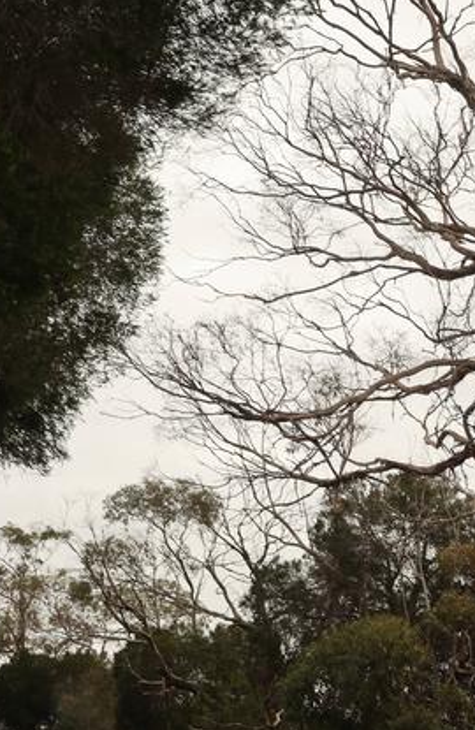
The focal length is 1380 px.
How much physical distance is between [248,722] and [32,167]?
21.1m

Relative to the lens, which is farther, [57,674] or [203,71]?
[57,674]

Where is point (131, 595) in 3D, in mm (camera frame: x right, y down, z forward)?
(-2709, 5908, 35650)

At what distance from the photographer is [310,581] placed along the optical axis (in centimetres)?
3059

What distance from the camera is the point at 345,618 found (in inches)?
1169

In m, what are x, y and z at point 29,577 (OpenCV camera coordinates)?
(-7.70, 7.90, 51.84)

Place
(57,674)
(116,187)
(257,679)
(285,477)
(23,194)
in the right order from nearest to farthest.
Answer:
1. (23,194)
2. (116,187)
3. (285,477)
4. (257,679)
5. (57,674)

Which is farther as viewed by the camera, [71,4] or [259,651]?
[259,651]

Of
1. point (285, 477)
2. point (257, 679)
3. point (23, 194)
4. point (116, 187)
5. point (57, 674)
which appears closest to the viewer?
point (23, 194)

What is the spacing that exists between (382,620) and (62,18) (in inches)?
706

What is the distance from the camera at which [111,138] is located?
35.3 ft

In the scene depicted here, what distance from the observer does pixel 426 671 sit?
976 inches

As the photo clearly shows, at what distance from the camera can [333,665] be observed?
1003 inches

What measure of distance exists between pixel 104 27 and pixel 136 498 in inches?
1028

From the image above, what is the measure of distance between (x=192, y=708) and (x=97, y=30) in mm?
24150

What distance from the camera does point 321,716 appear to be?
26362 millimetres

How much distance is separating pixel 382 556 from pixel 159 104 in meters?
19.8

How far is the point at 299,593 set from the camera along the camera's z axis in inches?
1204

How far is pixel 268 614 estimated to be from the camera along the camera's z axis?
3077 cm

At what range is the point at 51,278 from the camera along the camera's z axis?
10.6 m

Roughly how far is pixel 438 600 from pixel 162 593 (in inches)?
385

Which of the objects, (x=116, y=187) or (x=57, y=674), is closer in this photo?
(x=116, y=187)

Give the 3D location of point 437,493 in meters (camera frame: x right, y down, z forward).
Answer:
(4.02, 2.58, 27.57)
